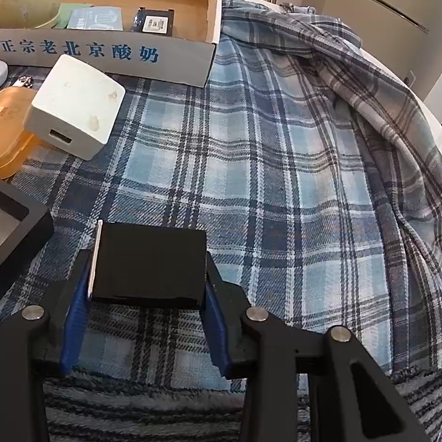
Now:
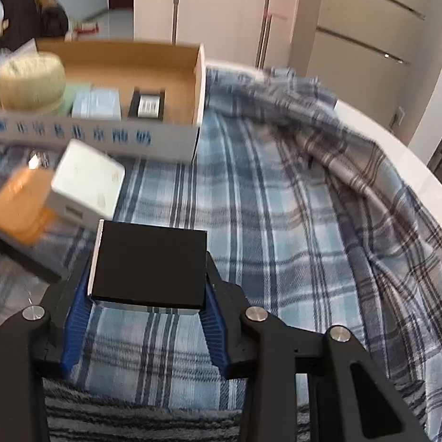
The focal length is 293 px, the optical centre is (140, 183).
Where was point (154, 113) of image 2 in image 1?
[162, 30]
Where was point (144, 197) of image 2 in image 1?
[147, 122]
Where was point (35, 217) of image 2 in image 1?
[16, 144]
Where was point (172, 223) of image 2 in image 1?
[180, 156]
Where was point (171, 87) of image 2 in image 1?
[180, 9]
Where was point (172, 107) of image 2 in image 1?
[182, 28]
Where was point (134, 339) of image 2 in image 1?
hidden
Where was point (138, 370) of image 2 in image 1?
[135, 338]
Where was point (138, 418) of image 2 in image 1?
[135, 409]
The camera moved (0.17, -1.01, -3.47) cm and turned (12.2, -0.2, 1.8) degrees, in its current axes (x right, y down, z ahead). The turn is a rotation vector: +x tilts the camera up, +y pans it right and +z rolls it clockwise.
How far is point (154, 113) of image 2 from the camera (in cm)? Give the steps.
Same point in image 1: (162, 30)
Lens distortion: too large to triangulate
Estimated depth ≈ 26.8 cm
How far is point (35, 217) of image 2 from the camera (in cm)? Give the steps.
Same point in image 1: (16, 144)
Lens distortion: too large to triangulate
Estimated depth ≈ 18.0 cm
